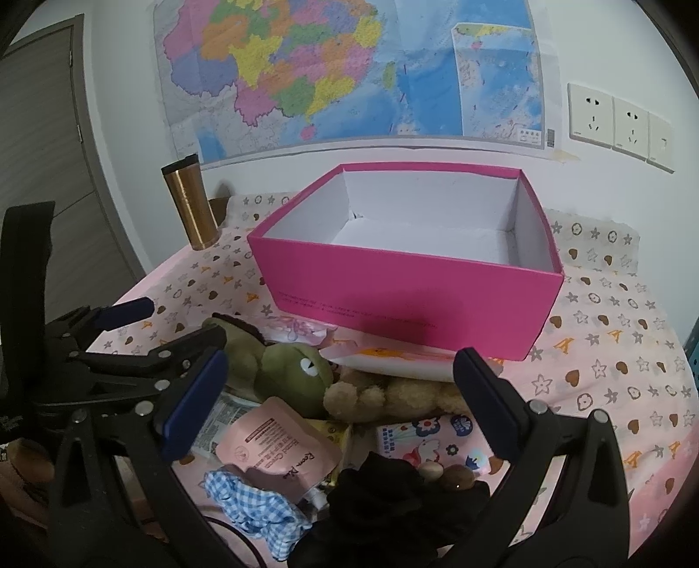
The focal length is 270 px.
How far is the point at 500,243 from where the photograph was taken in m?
0.342

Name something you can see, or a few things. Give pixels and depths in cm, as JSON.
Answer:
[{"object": "blue checked cloth", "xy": [249, 498], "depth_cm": 11.2}, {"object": "pink pouch", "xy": [280, 450], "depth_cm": 15.0}, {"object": "green plush", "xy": [284, 372], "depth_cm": 19.0}, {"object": "tan teddy", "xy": [385, 393], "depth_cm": 17.2}, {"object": "empty pink box", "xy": [406, 289], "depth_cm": 21.3}, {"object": "floral pack", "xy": [437, 441], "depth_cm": 14.5}]

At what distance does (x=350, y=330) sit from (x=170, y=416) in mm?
233

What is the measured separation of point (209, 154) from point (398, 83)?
19.80 inches

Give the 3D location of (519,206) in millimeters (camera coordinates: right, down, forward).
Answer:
(256, -97, 312)

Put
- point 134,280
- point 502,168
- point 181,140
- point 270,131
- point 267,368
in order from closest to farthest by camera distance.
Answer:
point 267,368 < point 502,168 < point 270,131 < point 181,140 < point 134,280

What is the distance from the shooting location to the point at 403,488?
4.09 inches

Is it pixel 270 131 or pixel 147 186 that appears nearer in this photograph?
pixel 270 131

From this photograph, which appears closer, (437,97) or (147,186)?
(437,97)

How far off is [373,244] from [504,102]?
1.001 feet

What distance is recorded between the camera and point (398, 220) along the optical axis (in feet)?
1.455

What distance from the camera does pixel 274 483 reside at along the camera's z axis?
0.445 feet

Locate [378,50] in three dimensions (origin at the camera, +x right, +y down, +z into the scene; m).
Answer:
(0.061, -0.348, 0.306)

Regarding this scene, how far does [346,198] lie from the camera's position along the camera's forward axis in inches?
17.92

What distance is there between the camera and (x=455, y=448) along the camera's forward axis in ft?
0.453

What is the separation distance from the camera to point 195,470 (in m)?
0.162

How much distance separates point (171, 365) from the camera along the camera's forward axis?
0.107 meters

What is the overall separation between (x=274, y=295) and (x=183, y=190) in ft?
1.090
